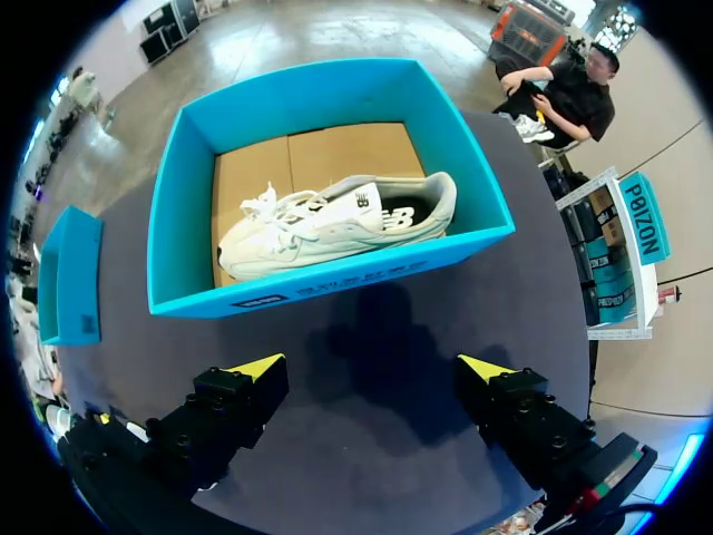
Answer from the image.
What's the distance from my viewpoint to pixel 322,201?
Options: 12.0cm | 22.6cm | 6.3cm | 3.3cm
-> 22.6cm
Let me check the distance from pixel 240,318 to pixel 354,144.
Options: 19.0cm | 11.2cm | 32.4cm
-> 32.4cm
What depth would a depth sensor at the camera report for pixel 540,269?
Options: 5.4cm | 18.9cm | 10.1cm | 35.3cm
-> 35.3cm
